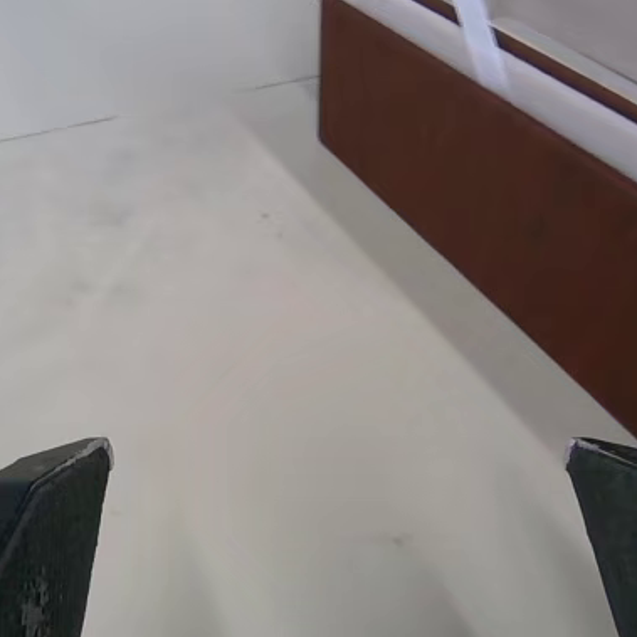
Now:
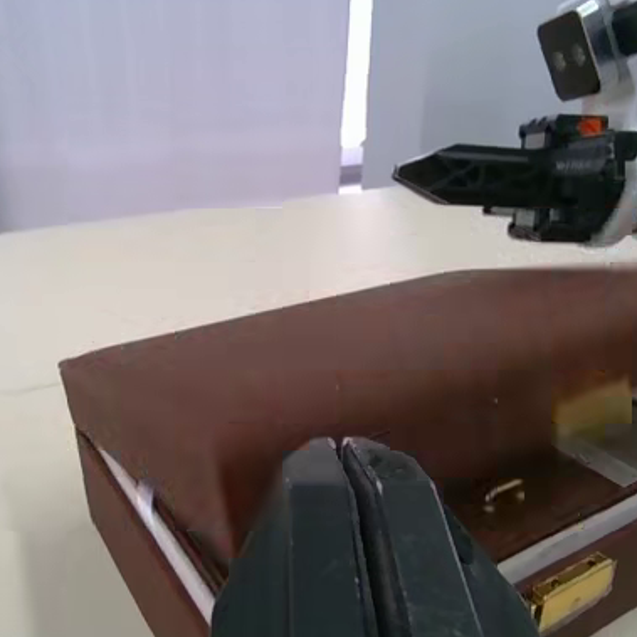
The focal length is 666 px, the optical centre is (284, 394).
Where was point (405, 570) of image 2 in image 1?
on the gripper
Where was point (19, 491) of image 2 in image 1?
[338, 236]
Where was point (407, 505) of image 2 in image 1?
on the gripper
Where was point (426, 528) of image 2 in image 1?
on the gripper
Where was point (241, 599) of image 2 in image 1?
on the gripper
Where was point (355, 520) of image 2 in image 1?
on the gripper
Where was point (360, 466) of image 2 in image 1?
on the gripper
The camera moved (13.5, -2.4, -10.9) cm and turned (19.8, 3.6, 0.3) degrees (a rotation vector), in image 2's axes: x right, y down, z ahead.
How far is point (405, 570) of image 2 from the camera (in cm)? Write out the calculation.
In image 1: it moves with the camera, so can't triangulate
Depth by eye ~ 6.5 cm
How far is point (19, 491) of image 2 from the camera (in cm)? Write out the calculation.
In image 1: (338, 236)
Lens distortion: small
With the camera's turn undone = (338, 236) rotated by (-19.8, -3.6, -0.3) degrees = (295, 469)
Disparity in x = 295 - 19 = 276 px
Pixels from centre = 295 - 284 = 11 px
Depth = (focal length * move right - pixels from centre * move ahead) / disparity = (666 * 13.5 - 11 * (-10.9)) / 276 = (8991 - (-119.9)) / 276 = 9110.9 / 276 = 33.0 cm
